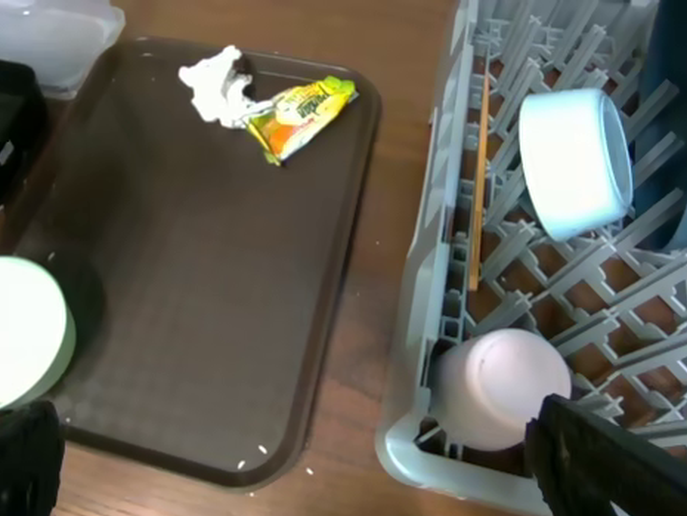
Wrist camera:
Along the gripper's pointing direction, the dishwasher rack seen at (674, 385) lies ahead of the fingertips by 21.0 cm.
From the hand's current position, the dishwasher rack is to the right.
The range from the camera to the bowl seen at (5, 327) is 37.6 cm.
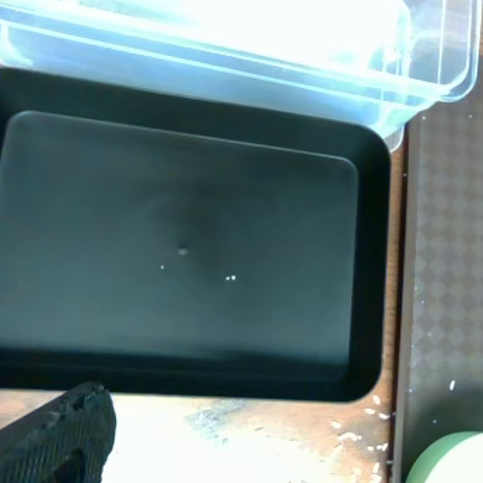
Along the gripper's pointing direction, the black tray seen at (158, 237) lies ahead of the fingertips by 21.0 cm.
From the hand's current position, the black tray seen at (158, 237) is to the left.
